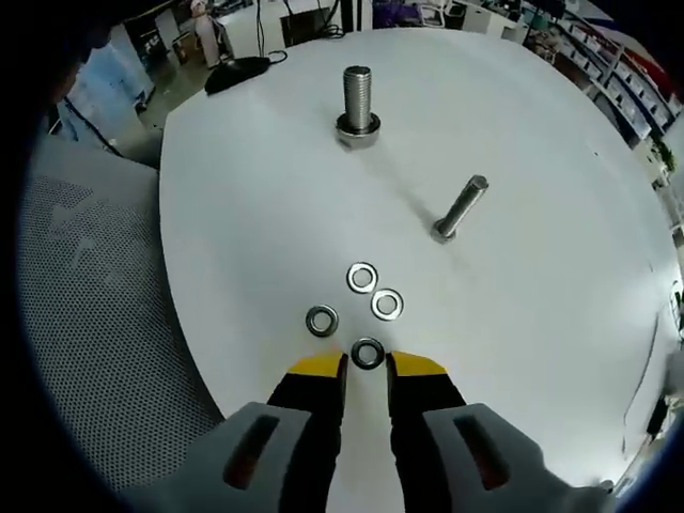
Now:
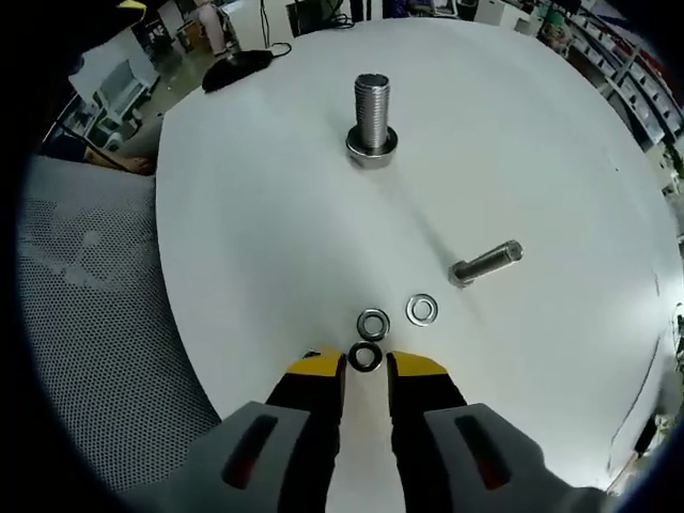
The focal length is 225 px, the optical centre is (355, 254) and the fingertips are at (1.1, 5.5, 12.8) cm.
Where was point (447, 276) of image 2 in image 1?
[429, 234]
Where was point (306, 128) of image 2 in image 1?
[301, 120]
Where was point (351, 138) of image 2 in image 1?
[340, 123]
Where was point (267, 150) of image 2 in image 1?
[266, 138]
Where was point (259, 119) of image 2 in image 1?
[258, 114]
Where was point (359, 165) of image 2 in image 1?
[347, 146]
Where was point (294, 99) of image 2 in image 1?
[290, 98]
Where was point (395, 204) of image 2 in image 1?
[381, 176]
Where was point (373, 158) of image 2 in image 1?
[359, 138]
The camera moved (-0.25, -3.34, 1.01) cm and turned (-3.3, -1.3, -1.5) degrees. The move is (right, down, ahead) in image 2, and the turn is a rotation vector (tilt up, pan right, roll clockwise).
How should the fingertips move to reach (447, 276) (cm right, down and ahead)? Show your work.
Same point in image 1: (429, 234)
Lens distortion: small
Corrected for the turn = (429, 234) rotated by (3.3, 1.3, 1.5) degrees = (436, 223)
Shift in y = 223 - 276 = -53 px
Pixels from centre = 223 - 254 = -31 px
Depth = (focal length × move down - pixels from centre × move ahead) / shift = (225 × (-3.34) - (-31) × 1.01) / (-53) = (-751.5 - (-31.31)) / (-53) = -720.19 / (-53) = 13.6 cm
Right of the camera ≈ 5.9 cm
Down from the camera ≈ 1.4 cm
From the fingertips = (right, down, depth) - fingertips = (5.9, 1.4, 13.6) - (1.1, 5.5, 12.8) = (4.8, -4.1, 0.8) cm
Between the fingers? no
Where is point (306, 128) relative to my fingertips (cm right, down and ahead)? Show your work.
Same point in image 1: (301, 120)
Lens distortion: too large to triangulate
Depth ≈ 17.0 cm
Right of the camera ≈ -4.3 cm
Down from the camera ≈ -10.9 cm
From the fingertips = (right, down, depth) - fingertips = (-4.3, -10.9, 17.0) - (1.1, 5.5, 12.8) = (-5.4, -16.4, 4.2) cm
Between the fingers? no
